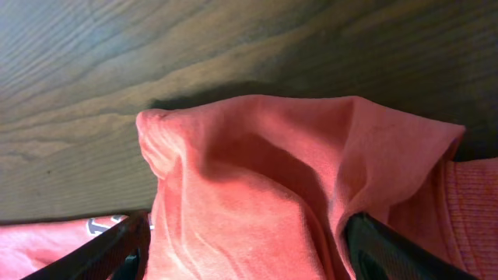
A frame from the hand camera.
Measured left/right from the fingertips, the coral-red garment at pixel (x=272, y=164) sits 0.013 m to the right.
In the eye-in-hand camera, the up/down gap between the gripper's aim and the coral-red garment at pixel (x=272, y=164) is 0.008 m up.
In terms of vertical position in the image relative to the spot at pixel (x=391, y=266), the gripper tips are further up.
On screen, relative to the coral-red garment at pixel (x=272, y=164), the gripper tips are lower.
